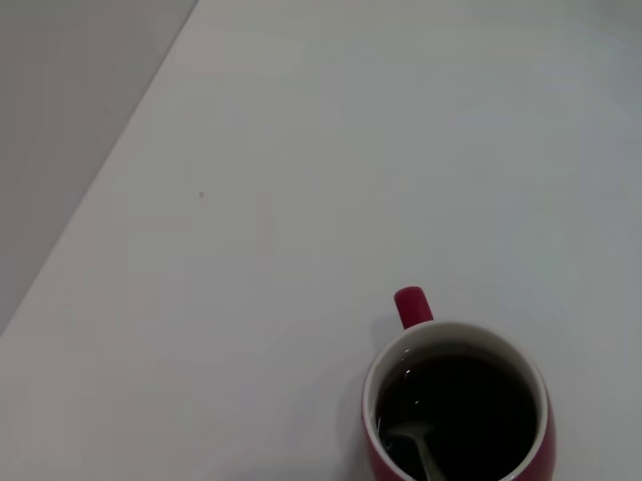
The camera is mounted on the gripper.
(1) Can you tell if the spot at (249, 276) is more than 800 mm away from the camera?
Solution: No
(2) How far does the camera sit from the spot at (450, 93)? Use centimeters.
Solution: About 48.9 cm
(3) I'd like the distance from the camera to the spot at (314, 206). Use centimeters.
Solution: About 46.0 cm
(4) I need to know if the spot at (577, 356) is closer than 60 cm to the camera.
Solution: Yes
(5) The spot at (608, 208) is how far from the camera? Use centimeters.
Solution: About 40.0 cm
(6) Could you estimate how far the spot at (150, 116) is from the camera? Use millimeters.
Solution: About 564 mm
